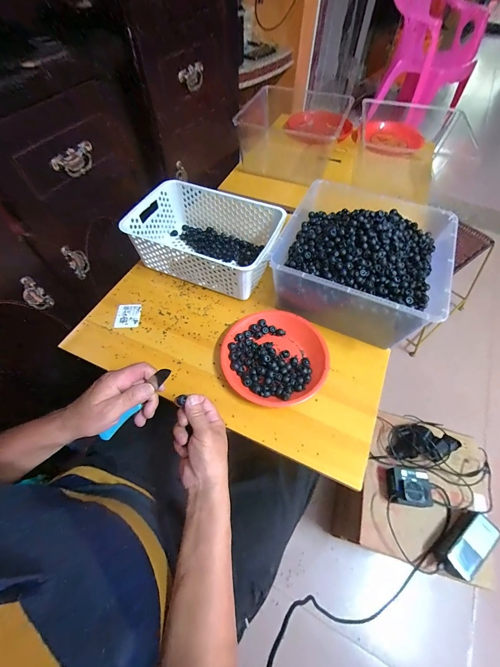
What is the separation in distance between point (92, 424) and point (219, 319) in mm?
307

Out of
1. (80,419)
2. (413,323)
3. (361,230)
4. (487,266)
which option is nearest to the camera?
(80,419)

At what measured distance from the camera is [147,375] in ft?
1.261

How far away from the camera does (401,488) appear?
619 mm

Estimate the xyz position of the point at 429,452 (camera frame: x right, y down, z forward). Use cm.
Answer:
(43.2, 28.7, 67.1)

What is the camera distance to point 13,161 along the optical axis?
475 mm

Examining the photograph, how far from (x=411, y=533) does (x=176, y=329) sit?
2.159ft

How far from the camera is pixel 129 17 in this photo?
429 millimetres

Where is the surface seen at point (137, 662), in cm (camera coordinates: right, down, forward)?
(-9.8, 28.7, 24.3)

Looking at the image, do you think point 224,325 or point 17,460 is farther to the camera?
point 224,325

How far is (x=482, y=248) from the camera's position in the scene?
97.3 cm

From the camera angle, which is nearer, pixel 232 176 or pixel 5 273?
pixel 5 273

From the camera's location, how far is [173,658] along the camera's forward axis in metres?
0.277

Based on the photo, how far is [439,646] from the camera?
0.693 metres

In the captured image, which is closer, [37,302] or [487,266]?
[37,302]

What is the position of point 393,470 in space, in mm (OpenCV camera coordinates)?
(340, 325, 664)

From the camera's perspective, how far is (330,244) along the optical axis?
53.4 centimetres

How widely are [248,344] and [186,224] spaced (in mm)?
408

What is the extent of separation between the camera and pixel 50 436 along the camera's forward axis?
13.70 inches

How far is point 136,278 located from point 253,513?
1.827 feet

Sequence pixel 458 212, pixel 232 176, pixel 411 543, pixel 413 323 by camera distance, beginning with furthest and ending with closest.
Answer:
pixel 458 212
pixel 232 176
pixel 411 543
pixel 413 323

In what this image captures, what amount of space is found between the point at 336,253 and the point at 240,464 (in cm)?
46.7

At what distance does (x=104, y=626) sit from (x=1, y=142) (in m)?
0.644
